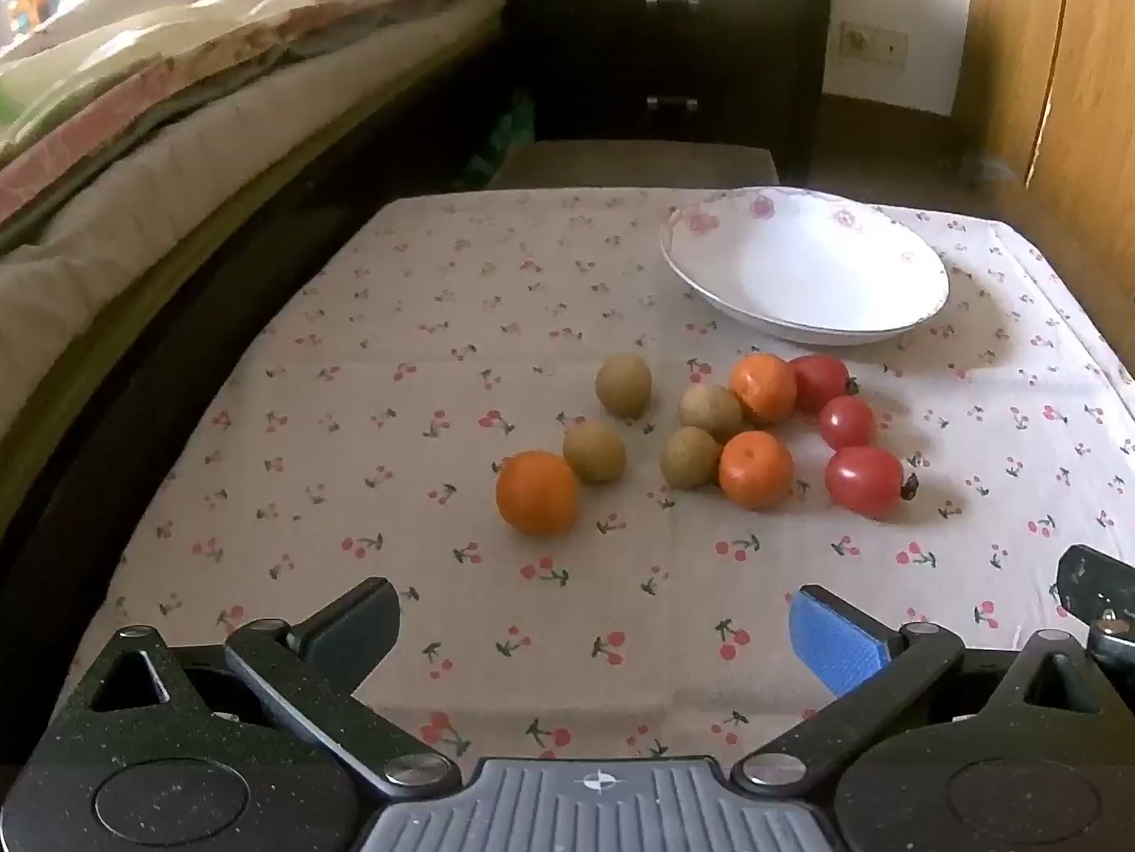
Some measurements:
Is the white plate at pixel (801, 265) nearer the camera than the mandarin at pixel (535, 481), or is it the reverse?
It's the mandarin.
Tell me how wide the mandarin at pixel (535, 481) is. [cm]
About 3.3 centimeters.
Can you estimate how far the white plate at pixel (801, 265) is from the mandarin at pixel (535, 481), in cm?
26.3 centimeters or so.
